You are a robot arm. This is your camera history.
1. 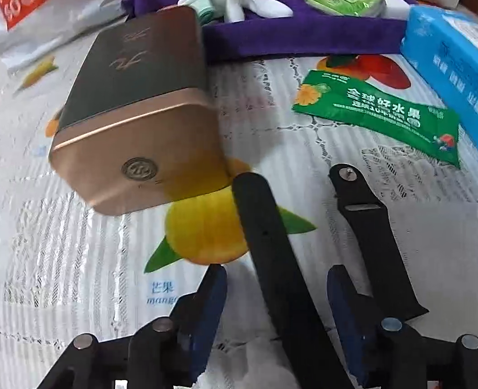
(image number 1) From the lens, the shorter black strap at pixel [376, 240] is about 12.0 centimeters away.
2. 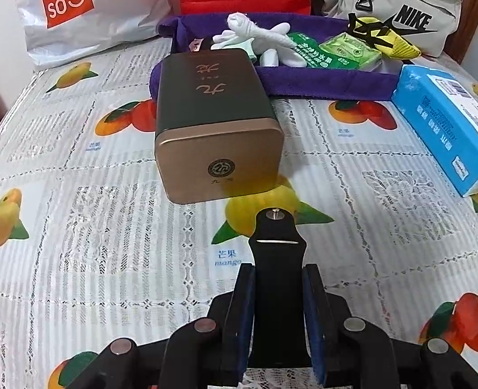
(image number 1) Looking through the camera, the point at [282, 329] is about 10.9 centimeters away.
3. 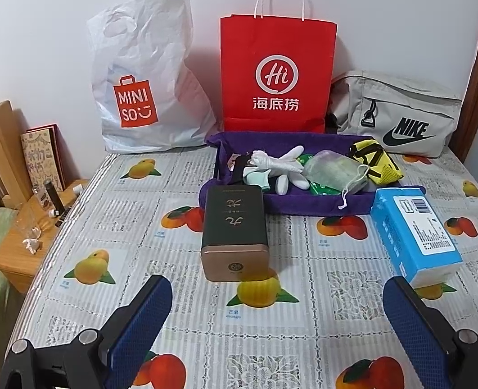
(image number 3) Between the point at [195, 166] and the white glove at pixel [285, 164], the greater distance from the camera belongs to the point at [195, 166].
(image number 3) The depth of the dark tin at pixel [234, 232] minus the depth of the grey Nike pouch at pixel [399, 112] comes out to -19.2 centimeters.
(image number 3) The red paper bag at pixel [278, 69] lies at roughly 50.8 centimeters from the camera.
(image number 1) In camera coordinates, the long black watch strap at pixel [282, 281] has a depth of 12.0 centimeters.
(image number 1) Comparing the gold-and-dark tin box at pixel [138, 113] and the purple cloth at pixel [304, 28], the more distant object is the purple cloth.
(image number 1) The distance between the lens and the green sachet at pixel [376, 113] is 16.3 centimeters.
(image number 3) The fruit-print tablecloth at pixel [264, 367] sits 25.6 centimeters from the camera.
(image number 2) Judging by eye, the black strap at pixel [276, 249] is 12.4 centimeters from the camera.
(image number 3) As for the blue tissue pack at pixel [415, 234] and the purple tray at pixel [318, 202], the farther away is the purple tray.
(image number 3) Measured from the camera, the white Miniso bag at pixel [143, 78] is 44.8 centimeters away.
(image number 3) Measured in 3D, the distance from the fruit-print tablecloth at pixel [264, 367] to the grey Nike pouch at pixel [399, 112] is 56.3 centimeters.
